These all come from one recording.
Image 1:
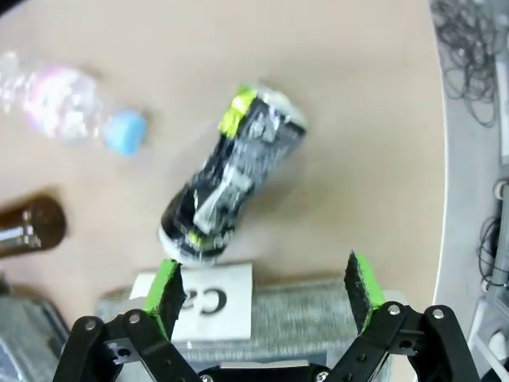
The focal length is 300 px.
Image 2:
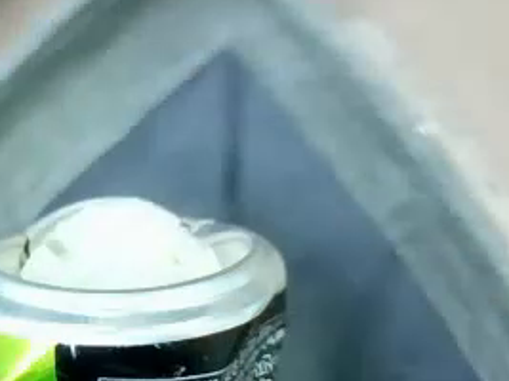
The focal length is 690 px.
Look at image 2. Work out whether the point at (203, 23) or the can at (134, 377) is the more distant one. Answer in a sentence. Of the two, the point at (203, 23) and the can at (134, 377), the farther is the point at (203, 23).
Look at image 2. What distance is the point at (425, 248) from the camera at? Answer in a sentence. Relative to the camera, the point at (425, 248) sits at a depth of 12.2 in.
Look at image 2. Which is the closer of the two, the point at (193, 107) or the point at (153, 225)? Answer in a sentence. Of the point at (193, 107) and the point at (153, 225), the camera is closer to the point at (153, 225).
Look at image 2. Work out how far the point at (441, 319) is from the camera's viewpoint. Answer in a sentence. The range from the camera to the point at (441, 319) is 12.5 in.
